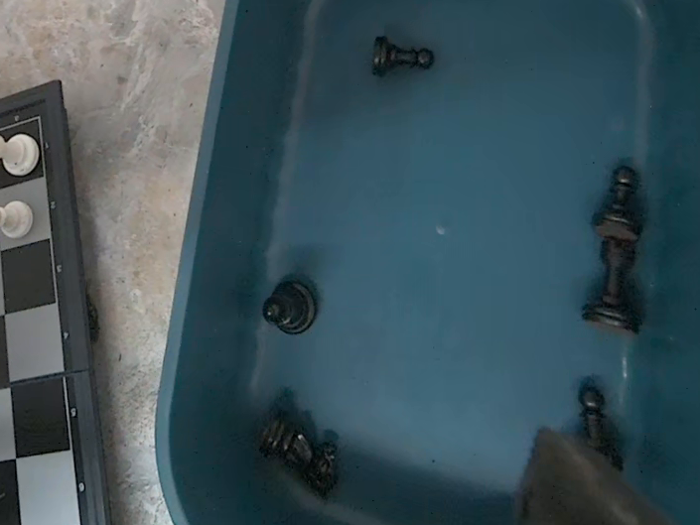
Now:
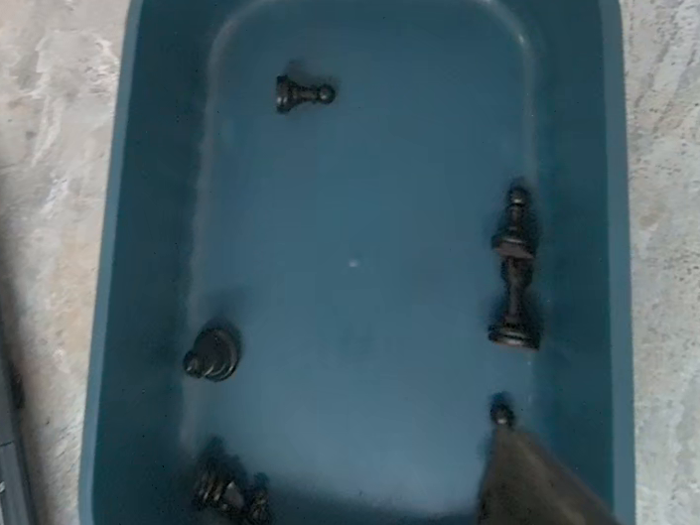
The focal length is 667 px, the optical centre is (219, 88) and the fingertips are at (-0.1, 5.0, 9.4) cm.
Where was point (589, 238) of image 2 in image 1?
out of view
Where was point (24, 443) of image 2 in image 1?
[96, 374]
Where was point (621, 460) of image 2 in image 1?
out of view
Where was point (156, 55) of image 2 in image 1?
[256, 6]
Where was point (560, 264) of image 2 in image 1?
[667, 249]
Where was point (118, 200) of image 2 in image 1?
[211, 146]
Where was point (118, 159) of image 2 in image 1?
[213, 104]
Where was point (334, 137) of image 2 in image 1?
[430, 103]
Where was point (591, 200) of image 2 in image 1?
out of view
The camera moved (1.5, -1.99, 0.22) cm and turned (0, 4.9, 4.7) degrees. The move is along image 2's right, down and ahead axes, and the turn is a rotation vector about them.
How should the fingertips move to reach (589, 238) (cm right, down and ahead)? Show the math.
Same point in image 1: out of view, so can't triangulate
Depth: about 21.0 cm
Right of the camera: about 11.7 cm
Down from the camera: about 4.4 cm
Offset = (right, down, depth) - fingertips = (11.7, 4.4, 21.0) - (-0.1, 5.0, 9.4) = (11.8, -0.6, 11.6) cm
Would closing now pinch that exact spot? no
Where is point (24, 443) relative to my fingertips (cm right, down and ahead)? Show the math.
Same point in image 1: (96, 374)
Lens distortion: small, but non-square pixels can throw off triangulation
Depth: about 30.0 cm
Right of the camera: about -8.7 cm
Down from the camera: about 14.8 cm
Offset = (right, down, depth) - fingertips = (-8.7, 14.8, 30.0) - (-0.1, 5.0, 9.4) = (-8.6, 9.8, 20.6) cm
Would closing now pinch that exact spot? no
